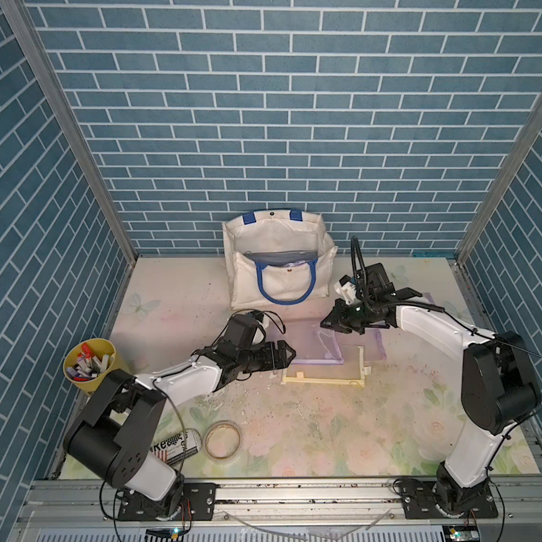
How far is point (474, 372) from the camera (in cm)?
49.6
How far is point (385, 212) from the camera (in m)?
1.128
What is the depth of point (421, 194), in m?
1.079
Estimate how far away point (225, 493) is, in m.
0.776
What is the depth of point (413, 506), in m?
0.745
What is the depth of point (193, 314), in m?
1.084
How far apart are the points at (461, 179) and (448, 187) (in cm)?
4.2
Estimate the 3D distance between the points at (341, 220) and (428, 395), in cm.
59.3
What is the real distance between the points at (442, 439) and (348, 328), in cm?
35.9
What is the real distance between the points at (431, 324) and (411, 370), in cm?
41.3
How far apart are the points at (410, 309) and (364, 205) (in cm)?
55.3
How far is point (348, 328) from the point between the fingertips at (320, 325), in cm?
10.0
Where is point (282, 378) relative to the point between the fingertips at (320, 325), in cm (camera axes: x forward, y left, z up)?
2.5, 10.2, -14.5
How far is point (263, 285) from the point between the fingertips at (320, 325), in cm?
19.5
